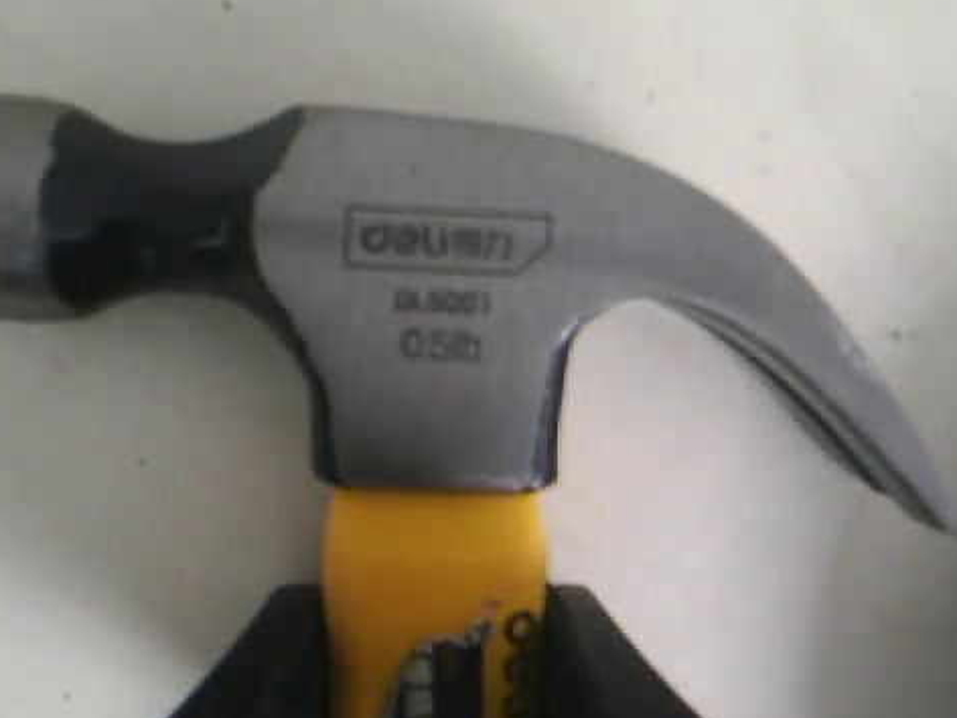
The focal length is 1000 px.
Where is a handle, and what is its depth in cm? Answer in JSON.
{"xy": [434, 579], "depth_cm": 9.6}
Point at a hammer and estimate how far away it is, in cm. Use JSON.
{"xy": [428, 260], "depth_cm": 9.1}
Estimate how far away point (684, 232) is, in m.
0.095
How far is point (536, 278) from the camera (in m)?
0.092
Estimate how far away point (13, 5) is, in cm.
11.0
